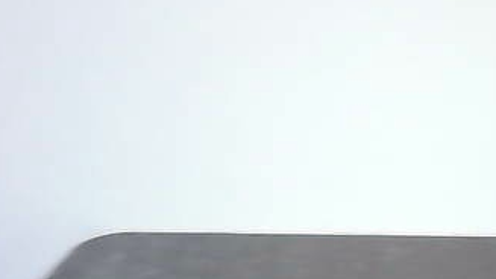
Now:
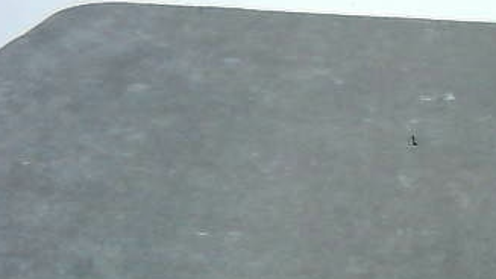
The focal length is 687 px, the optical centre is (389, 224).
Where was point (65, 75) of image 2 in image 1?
out of view
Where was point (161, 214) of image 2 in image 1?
out of view
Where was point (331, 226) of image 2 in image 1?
out of view
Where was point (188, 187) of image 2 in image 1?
out of view
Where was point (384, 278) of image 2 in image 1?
out of view
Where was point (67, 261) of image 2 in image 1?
out of view
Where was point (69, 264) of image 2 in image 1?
out of view
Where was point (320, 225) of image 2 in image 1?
out of view
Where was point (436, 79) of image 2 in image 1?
out of view
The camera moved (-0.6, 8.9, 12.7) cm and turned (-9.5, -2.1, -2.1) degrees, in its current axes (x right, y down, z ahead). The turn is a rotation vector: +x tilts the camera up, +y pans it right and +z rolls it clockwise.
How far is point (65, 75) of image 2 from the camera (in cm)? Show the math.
Match in image 1: out of view, so can't triangulate
Depth ≈ 55.1 cm
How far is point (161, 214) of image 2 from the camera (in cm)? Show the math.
Match in image 1: out of view, so can't triangulate
Depth ≈ 38.7 cm
